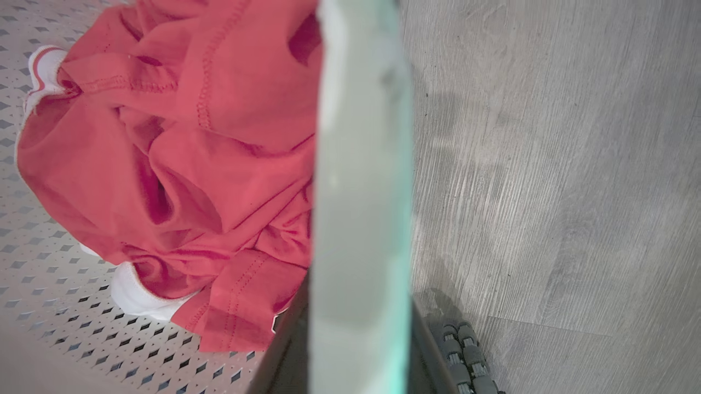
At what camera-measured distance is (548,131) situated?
0.367 m

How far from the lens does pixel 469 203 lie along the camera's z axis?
394mm

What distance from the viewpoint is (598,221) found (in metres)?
0.365

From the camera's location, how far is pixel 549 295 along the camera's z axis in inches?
15.02

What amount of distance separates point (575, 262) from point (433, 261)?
20.0 centimetres

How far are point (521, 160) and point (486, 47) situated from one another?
0.542 ft

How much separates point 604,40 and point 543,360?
1.524ft

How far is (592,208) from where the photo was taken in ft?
1.200

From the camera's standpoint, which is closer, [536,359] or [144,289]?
[144,289]

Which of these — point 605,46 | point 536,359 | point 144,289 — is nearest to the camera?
point 144,289

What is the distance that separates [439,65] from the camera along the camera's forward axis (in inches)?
15.01

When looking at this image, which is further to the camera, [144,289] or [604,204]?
[604,204]

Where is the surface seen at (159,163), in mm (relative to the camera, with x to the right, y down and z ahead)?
(-113, -19, 160)

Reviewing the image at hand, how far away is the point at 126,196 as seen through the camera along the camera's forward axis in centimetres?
16.5

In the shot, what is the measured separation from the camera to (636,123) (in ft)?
1.139

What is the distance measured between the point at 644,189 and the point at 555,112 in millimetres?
166

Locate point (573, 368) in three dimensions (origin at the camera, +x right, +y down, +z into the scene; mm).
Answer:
(336, 259, 382)

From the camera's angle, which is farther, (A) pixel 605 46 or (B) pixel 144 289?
(A) pixel 605 46

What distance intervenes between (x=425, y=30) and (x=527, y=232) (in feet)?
1.066

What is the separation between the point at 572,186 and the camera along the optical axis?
1.208 ft

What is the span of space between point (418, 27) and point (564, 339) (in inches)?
19.80

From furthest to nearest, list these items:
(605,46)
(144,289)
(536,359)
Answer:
(536,359), (605,46), (144,289)

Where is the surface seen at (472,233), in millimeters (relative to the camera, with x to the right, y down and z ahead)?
(183, 57, 393)
